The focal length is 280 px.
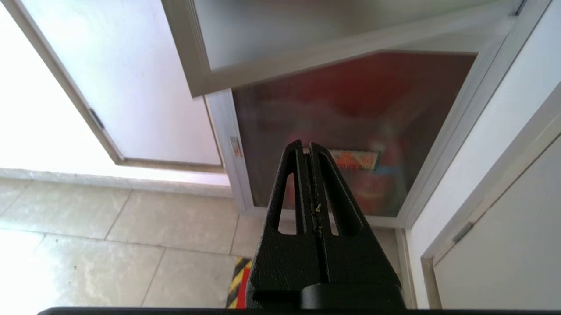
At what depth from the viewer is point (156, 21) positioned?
2.855ft

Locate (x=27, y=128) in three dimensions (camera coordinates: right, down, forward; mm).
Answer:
(-1141, -121, 1267)

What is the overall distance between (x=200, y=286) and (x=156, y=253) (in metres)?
0.27

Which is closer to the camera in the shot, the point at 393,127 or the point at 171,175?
the point at 393,127

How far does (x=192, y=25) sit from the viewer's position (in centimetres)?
33.0

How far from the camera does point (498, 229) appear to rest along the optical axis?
67.4 cm

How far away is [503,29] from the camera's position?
558mm

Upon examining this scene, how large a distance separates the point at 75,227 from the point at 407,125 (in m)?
1.53

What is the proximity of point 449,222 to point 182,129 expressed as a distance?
40.55 inches

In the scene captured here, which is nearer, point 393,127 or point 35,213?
point 393,127

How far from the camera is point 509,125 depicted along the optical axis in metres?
0.61

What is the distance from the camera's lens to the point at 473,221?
0.77 meters

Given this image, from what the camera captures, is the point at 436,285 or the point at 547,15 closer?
the point at 547,15

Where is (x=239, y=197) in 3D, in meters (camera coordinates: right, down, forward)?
(-0.164, 0.164, 1.120)

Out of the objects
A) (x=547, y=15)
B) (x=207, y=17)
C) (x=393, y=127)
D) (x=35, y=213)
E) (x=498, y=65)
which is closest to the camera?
(x=207, y=17)

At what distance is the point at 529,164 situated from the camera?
23.40 inches

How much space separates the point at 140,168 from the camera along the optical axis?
1380mm

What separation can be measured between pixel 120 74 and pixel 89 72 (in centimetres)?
12.4

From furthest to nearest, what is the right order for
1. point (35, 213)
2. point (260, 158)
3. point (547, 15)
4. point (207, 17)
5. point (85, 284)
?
1. point (35, 213)
2. point (85, 284)
3. point (260, 158)
4. point (547, 15)
5. point (207, 17)

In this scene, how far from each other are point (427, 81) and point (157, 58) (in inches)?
32.89

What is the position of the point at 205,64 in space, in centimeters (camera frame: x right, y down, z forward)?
(-10.0, -12.0, 37.3)

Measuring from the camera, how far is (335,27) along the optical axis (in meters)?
0.41

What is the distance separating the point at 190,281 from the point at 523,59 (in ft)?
4.24
